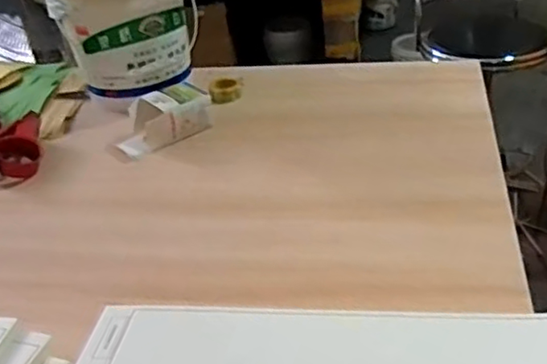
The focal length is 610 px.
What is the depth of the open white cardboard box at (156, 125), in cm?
109.1
